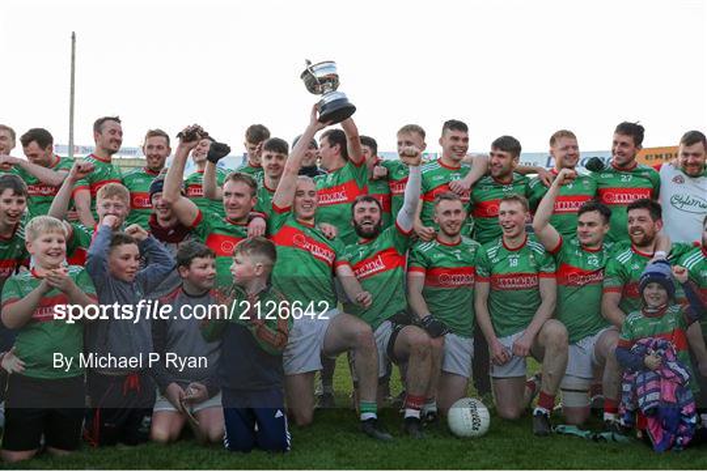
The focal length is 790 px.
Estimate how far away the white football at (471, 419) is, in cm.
489.8
